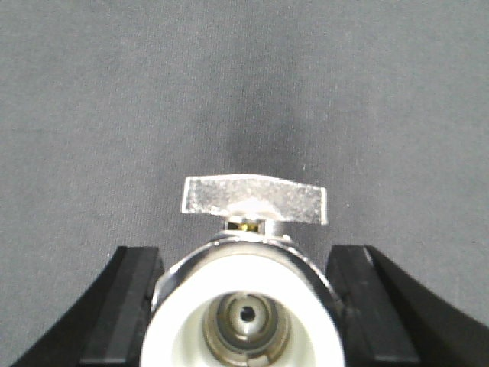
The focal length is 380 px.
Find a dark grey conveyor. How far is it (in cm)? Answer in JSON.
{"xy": [114, 99], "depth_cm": 33.0}
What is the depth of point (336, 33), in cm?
34.8
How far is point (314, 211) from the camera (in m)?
0.126
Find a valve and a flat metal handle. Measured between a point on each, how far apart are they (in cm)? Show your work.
Valve: pixel (244, 305), depth ≈ 11.8 cm
Flat metal handle: pixel (254, 200), depth ≈ 11.9 cm
Gap across the image ≈ 3.3 cm
Depth gap = 11.9 − 11.8 = 0.1 cm
Total distance = √(gap across the image² + depth gap²) = √(3.3² + 0.1²) = 3.3 cm
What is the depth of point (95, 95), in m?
0.330
